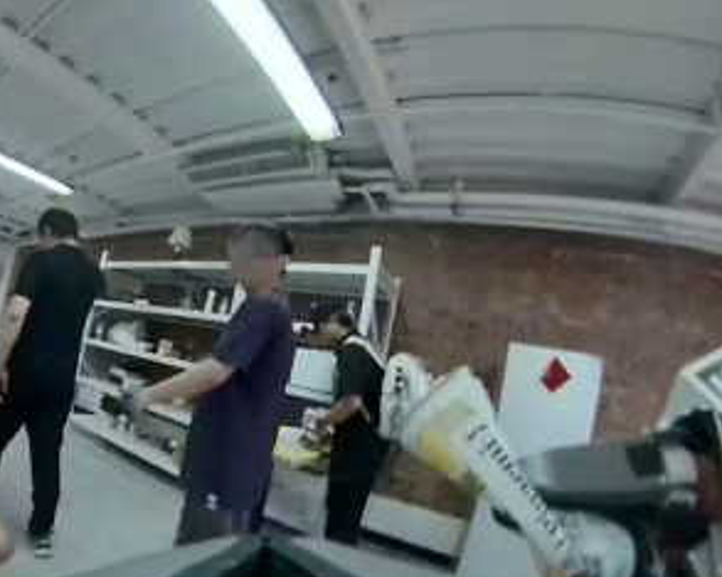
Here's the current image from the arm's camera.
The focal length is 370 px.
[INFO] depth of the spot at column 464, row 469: 0.5 feet
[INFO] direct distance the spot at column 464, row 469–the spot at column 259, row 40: 5.7 feet
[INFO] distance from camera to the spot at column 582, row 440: 5.6 feet
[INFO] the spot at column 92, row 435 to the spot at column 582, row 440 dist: 12.7 feet
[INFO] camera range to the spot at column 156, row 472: 7.8 feet
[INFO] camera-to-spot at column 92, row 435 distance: 8.9 feet
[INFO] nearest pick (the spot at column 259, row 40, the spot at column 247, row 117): the spot at column 259, row 40
